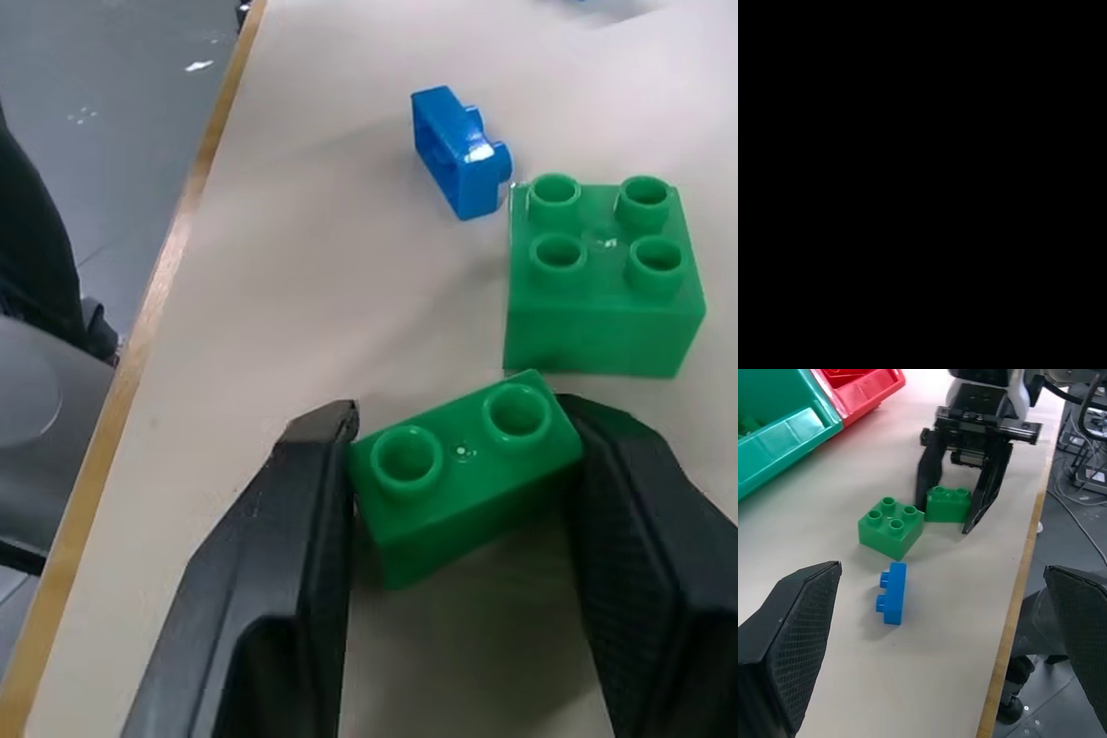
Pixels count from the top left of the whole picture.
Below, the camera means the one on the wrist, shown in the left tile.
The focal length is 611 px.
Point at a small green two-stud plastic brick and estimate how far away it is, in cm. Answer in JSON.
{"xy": [463, 469], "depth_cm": 8.0}
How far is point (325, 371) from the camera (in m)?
0.117
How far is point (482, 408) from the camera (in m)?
0.084
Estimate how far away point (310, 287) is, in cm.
13.1
